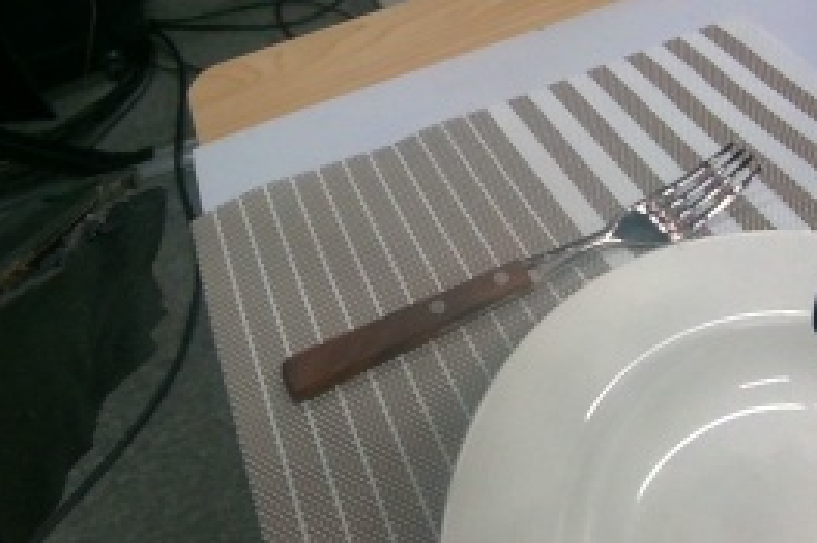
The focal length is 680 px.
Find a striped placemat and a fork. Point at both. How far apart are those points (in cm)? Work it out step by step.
Striped placemat: pixel (361, 234), depth ~ 29.1 cm
Fork: pixel (666, 215), depth ~ 27.8 cm
Offset in the image plane ~ 12.7 cm
Depth offset = 29.1 - 27.8 = 1.3 cm
Distance = sqrt(offset in the image plane**2 + depth offset**2) = sqrt(12.7**2 + 1.3**2) = 12.8 cm
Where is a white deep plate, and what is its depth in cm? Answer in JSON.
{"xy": [675, 429], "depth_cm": 20.7}
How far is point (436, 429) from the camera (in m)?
0.231
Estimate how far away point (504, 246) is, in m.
0.278
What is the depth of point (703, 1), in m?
0.373
